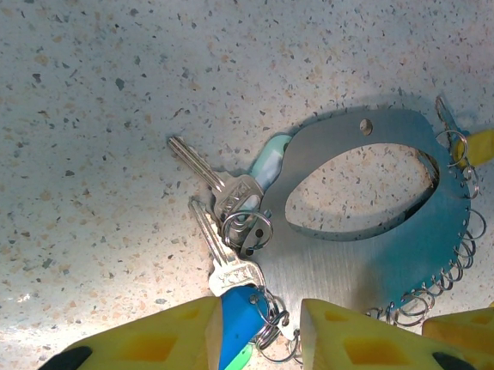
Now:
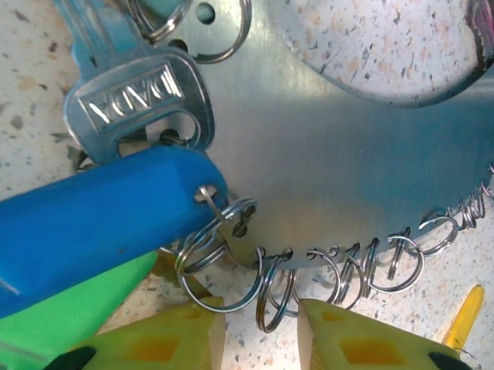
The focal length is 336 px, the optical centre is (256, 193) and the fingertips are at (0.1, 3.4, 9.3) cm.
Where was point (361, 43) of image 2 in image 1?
[339, 204]
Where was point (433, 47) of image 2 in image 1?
[388, 180]
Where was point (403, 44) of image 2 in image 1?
[366, 190]
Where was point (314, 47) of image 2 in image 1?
[314, 220]
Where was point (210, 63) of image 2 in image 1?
[260, 248]
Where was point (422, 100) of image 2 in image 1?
[390, 210]
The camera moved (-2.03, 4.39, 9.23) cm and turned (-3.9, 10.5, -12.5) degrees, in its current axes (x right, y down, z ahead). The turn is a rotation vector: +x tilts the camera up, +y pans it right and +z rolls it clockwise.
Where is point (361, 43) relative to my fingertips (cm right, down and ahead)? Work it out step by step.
Match in image 1: (339, 204)
Lens distortion: small
With the camera's turn undone = (339, 204) rotated by (3.9, -10.5, 12.5) degrees = (274, 192)
Shift in y = 192 - 43 = 149 px
Pixels from centre = 192 - 193 = -1 px
Depth = (focal length * move down - pixels from centre * move ahead) / shift = (336 * 4.39 - (-1) * 9.23) / 149 = (1475.04 - (-9.23)) / 149 = 1484.27 / 149 = 10.0 cm
Right of the camera = (x - centre x) * depth / focal length = (361 - 256) * 10.0 / 336 = 3.1 cm
Down from the camera = (y - centre y) * depth / focal length = (43 - 193) * 10.0 / 336 = -4.5 cm
Offset = (right, down, depth) - fingertips = (3.1, -4.5, 10.0) - (0.1, 3.4, 9.3) = (3.0, -7.9, 0.7) cm
Between the fingers? no
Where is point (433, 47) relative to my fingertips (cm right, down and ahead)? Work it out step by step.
Match in image 1: (388, 180)
Lens distortion: small
With the camera's turn undone = (388, 180) rotated by (3.9, -10.5, 12.5) degrees = (324, 179)
Shift in y = 179 - 47 = 132 px
Pixels from centre = 179 - 193 = -14 px
Depth = (focal length * move down - pixels from centre * move ahead) / shift = (336 * 4.39 - (-14) * 9.23) / 132 = (1475.04 - (-129.22)) / 132 = 1604.26 / 132 = 12.2 cm
Right of the camera = (x - centre x) * depth / focal length = (433 - 256) * 12.2 / 336 = 6.4 cm
Down from the camera = (y - centre y) * depth / focal length = (47 - 193) * 12.2 / 336 = -5.3 cm
Offset = (right, down, depth) - fingertips = (6.4, -5.3, 12.2) - (0.1, 3.4, 9.3) = (6.3, -8.7, 2.9) cm
Between the fingers? no
